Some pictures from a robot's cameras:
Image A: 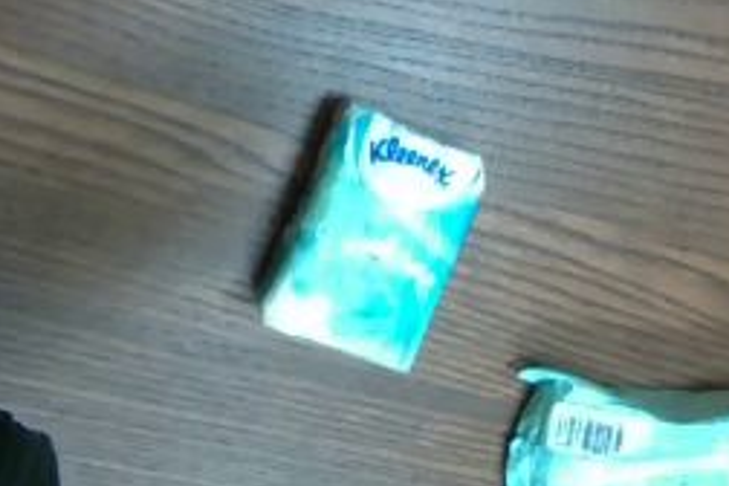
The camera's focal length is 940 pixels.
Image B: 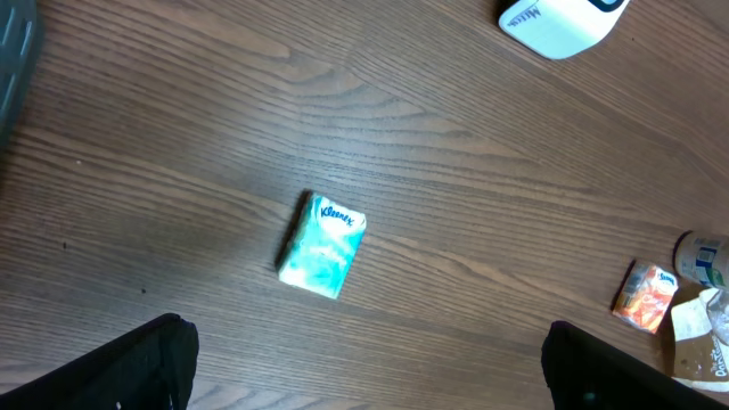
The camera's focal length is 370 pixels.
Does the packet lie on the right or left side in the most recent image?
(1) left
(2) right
(2)
